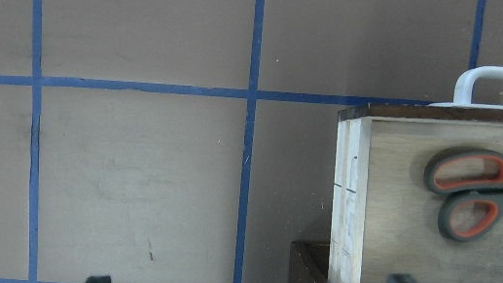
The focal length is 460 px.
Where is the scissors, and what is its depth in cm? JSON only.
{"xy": [479, 178], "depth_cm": 39.4}
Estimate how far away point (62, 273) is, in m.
0.53
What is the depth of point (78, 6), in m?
0.49
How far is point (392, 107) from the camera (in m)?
0.32
